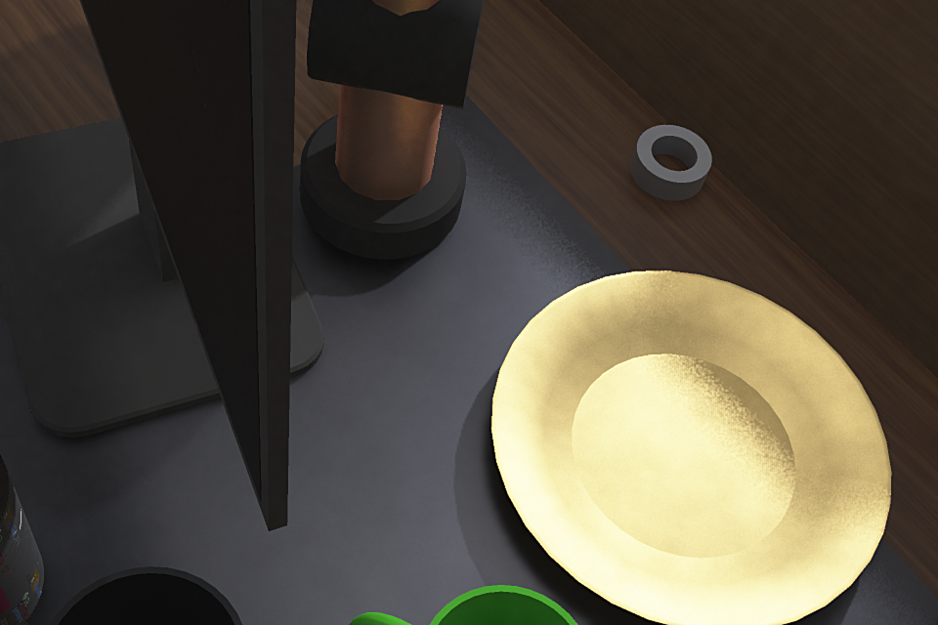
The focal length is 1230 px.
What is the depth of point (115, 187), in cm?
76.7
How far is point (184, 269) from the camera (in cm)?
53.2
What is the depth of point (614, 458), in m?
0.71
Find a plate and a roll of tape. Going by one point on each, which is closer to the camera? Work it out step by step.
Plate: pixel (691, 450), depth ≈ 72.0 cm
Roll of tape: pixel (663, 177), depth ≈ 82.0 cm
Comparison: 72.0 < 82.0
Answer: plate
